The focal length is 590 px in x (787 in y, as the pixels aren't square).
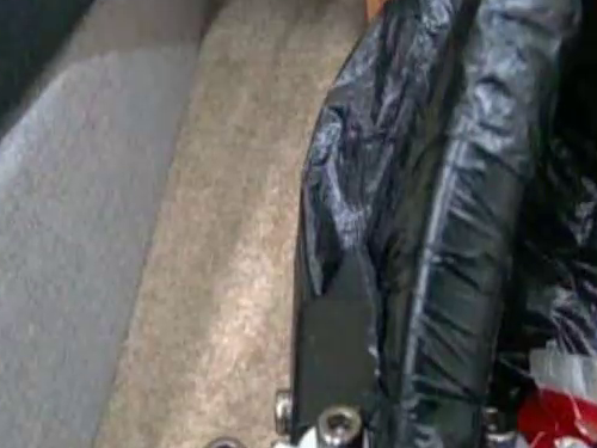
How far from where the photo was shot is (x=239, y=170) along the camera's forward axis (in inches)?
22.41

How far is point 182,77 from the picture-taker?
2.047 feet

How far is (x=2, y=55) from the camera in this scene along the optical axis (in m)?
0.315

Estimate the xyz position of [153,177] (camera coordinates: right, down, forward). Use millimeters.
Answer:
(-128, -30, 530)

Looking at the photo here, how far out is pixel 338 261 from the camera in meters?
0.136

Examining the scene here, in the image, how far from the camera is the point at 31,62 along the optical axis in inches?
13.29

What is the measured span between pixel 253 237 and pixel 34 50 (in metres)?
0.220

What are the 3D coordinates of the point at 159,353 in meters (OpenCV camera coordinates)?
(-0.107, 0.075, 0.451)

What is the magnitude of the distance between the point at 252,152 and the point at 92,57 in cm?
19.5

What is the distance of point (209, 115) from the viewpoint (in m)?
0.629

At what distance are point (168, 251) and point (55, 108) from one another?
0.168 metres

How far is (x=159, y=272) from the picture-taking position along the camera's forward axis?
50.2cm

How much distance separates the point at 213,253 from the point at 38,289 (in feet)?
0.585

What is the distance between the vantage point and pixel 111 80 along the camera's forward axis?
448 mm

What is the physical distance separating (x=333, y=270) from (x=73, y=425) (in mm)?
304

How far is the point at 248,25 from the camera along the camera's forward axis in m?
0.722

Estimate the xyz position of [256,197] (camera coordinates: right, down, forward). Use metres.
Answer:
(-0.038, -0.017, 0.543)
